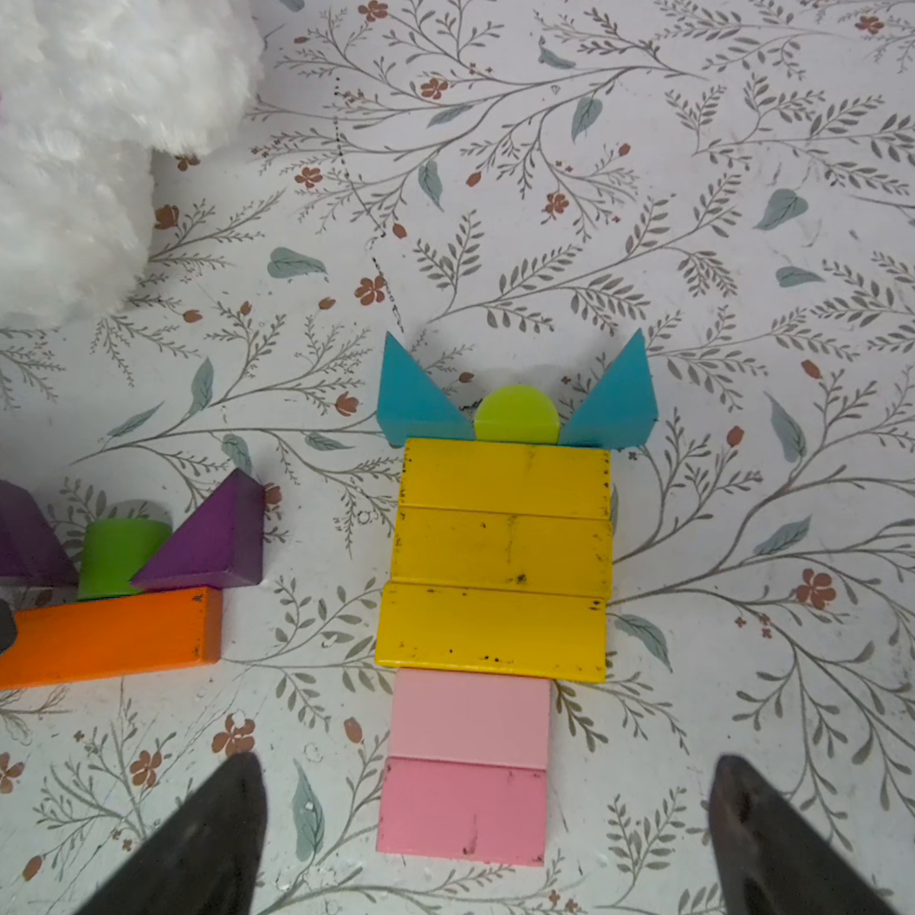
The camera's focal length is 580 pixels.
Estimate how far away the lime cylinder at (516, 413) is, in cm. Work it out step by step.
Actual size ~ 3.4 cm
Opposite edges: (477, 411), (558, 416)
Apparent size = sqrt((558 - 477)**2 + (416 - 411)**2) = 81 px
Depth = focal length * actual size / apparent size = 580 * 3.4 / 81 = 24.3 cm
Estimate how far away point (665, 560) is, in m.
0.250
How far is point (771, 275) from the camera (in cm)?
29.3
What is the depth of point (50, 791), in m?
0.232
